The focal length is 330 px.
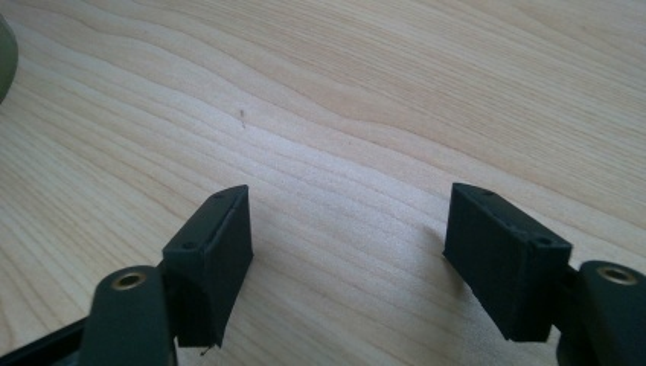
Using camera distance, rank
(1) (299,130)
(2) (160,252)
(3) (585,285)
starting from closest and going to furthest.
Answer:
(3) (585,285) < (2) (160,252) < (1) (299,130)

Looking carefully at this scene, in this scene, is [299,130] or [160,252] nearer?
[160,252]

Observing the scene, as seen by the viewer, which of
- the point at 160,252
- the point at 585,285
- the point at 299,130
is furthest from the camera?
the point at 299,130

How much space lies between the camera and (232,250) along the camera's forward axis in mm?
74

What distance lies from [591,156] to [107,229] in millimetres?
178

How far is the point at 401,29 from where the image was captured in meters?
0.163

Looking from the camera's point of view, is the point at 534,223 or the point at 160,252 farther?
the point at 160,252

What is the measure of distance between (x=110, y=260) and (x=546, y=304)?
0.389 feet

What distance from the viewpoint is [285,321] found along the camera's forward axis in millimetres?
96

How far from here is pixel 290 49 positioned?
0.156 meters

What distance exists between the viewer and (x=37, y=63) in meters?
0.151

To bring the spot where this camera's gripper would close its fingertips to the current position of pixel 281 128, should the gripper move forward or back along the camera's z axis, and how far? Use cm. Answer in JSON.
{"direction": "forward", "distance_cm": 2.0}

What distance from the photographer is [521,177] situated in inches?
4.77

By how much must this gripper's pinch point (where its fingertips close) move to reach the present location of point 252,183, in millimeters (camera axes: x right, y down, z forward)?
(-34, -6, 7)

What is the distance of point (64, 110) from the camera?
13.7 cm

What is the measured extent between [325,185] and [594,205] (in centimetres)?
9.5

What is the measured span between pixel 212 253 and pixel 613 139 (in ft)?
0.506

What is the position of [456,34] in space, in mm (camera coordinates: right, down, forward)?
(66, -73, 162)

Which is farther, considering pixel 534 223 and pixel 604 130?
pixel 604 130

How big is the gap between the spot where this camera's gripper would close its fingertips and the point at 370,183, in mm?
13

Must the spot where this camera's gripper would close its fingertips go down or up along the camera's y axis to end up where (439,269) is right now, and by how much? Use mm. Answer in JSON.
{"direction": "down", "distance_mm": 21}

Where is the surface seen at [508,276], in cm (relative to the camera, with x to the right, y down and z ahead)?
(3.7, 1.9, 6.6)

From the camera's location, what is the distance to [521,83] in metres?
0.145

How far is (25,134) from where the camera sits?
13.0 centimetres

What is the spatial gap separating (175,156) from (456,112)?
11.3 centimetres

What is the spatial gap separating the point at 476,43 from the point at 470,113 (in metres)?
0.046

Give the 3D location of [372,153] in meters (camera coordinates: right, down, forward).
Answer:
(0.019, -0.011, 0.126)
